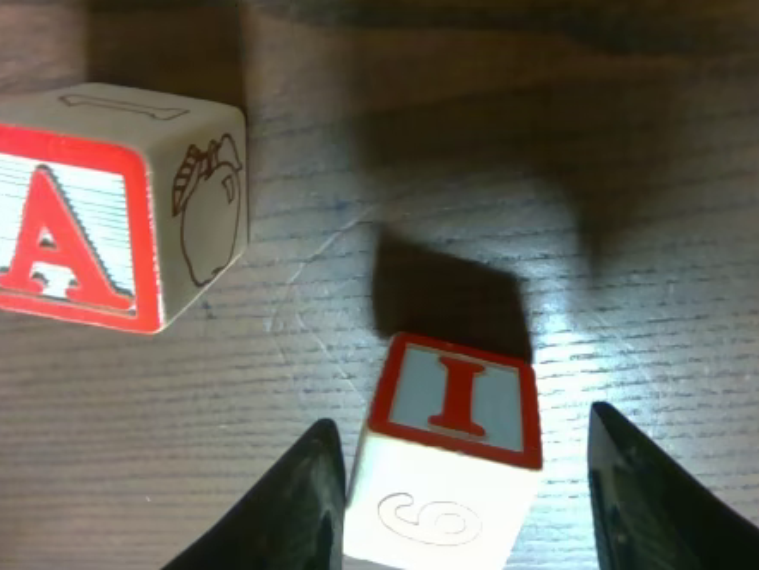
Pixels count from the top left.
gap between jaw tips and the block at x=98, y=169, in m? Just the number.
0.069
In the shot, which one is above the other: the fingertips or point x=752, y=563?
the fingertips
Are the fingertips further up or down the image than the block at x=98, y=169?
down
